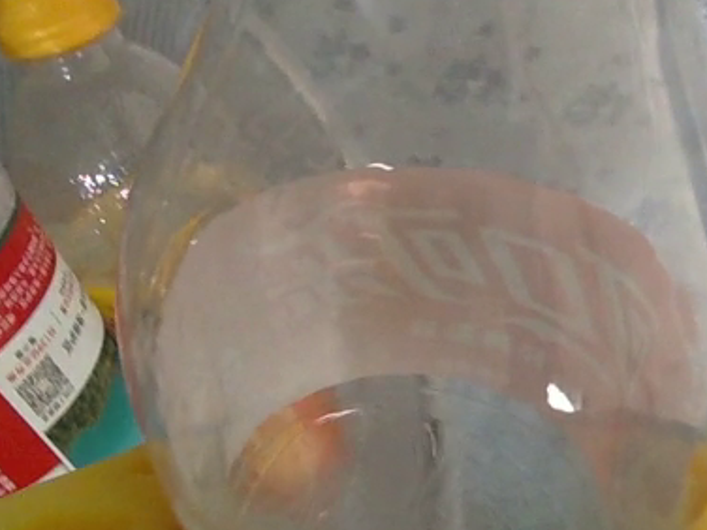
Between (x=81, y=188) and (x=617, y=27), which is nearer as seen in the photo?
(x=81, y=188)

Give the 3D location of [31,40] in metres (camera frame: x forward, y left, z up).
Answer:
(0.175, 0.076, 0.053)

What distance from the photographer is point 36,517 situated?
0.245ft

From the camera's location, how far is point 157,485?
78 millimetres

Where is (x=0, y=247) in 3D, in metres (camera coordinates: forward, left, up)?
(0.163, 0.075, 0.004)

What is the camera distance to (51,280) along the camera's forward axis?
17.7 centimetres

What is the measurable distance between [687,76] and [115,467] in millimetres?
435

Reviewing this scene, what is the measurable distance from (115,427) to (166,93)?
9.1 centimetres

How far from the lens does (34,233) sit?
177 millimetres

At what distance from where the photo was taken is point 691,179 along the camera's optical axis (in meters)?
0.479

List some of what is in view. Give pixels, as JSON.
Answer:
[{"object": "clear bottle", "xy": [439, 311]}]

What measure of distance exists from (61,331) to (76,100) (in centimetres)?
5.9

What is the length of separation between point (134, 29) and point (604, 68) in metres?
0.277

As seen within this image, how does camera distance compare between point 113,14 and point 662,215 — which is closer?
point 113,14

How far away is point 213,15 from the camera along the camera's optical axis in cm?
26.8

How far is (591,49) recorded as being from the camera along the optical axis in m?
0.406

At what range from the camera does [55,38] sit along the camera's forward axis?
0.176m

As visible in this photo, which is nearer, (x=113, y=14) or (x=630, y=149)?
(x=113, y=14)
